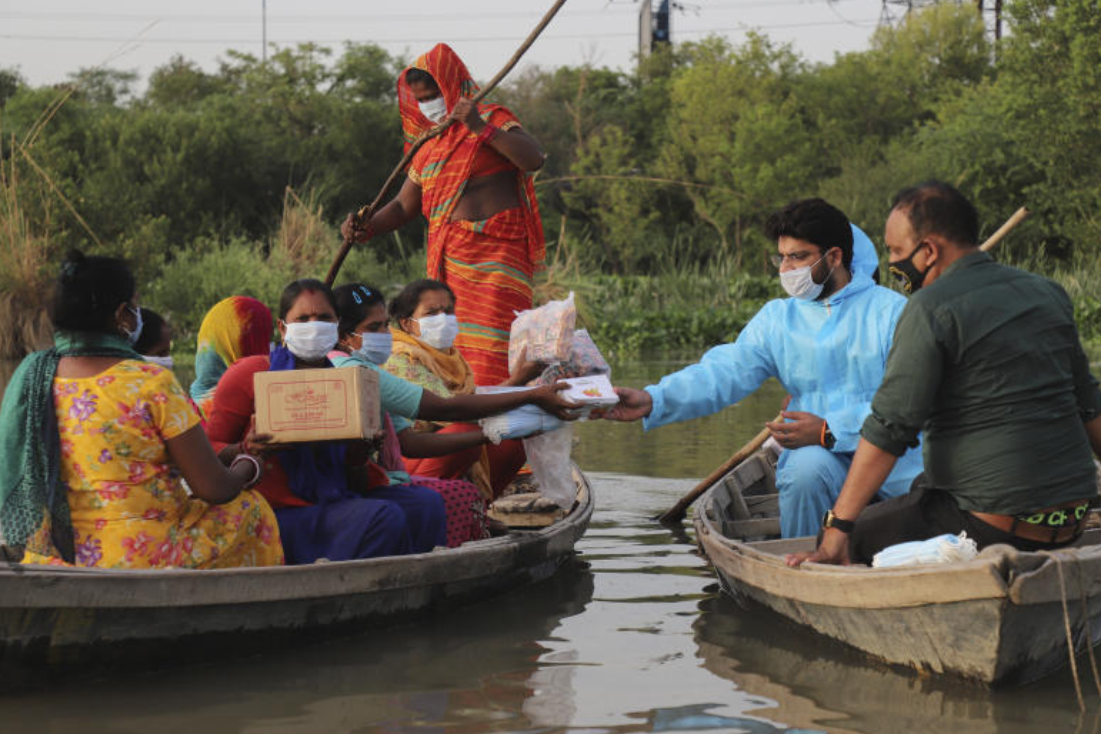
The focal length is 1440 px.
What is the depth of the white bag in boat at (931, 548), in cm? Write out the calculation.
Opposite edges: (872, 559), (977, 547)
Actual size ~ 28.2 cm
Size in pixels = sqrt((977 - 872)**2 + (559 - 547)**2) = 106 px
Distance from the camera = focal length * actual size / size in pixels = 1440 * 28.2 / 106 = 383.1 cm
